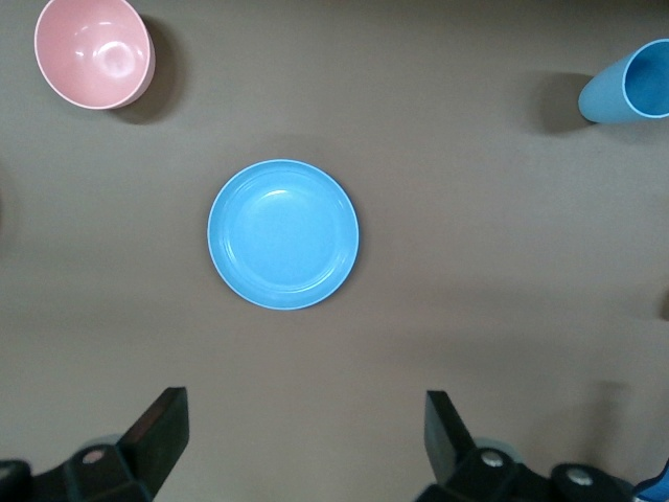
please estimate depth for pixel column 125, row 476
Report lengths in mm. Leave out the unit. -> 100
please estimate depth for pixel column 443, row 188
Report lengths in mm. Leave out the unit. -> 539
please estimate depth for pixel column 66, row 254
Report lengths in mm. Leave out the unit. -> 564
